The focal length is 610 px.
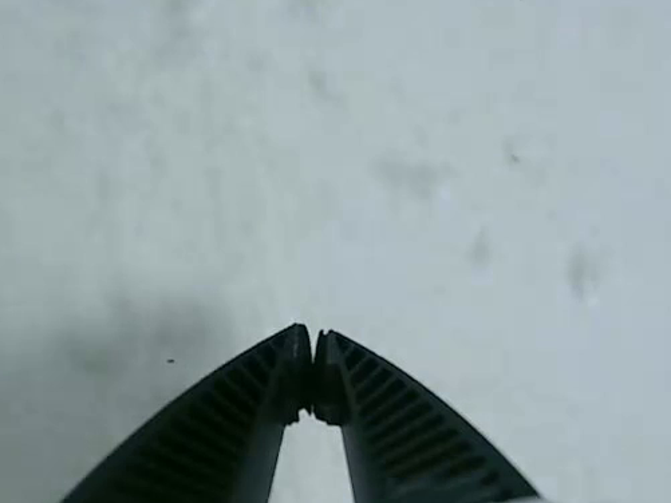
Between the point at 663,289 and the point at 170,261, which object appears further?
the point at 663,289

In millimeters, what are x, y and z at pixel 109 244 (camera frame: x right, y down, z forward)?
(-47, -2, 127)

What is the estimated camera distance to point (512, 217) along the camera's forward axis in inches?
6.30

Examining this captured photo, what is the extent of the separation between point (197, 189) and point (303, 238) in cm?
2.6

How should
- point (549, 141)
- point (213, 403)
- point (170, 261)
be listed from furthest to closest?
1. point (549, 141)
2. point (170, 261)
3. point (213, 403)

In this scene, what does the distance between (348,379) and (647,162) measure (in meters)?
0.12

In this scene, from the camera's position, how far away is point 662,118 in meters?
0.18

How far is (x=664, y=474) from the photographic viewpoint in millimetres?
163

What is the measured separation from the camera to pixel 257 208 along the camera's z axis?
0.14 m

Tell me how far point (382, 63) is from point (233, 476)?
10.7 centimetres

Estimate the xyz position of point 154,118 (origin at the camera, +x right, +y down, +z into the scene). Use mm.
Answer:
(-40, -29, 134)

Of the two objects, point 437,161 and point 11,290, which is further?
point 437,161

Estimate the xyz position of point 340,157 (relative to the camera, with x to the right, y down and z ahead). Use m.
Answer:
(0.001, -0.023, 0.147)

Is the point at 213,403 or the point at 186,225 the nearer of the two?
the point at 213,403

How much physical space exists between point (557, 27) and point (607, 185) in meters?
0.05

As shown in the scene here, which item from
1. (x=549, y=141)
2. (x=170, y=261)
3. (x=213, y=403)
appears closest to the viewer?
(x=213, y=403)

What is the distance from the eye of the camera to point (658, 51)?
18.6 cm

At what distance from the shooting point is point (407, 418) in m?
0.10

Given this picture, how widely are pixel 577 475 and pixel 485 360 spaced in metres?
0.04

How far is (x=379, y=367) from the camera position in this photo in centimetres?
11.1

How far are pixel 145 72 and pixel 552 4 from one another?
11.6 centimetres

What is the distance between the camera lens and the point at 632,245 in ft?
0.56

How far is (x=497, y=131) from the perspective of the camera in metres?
0.16
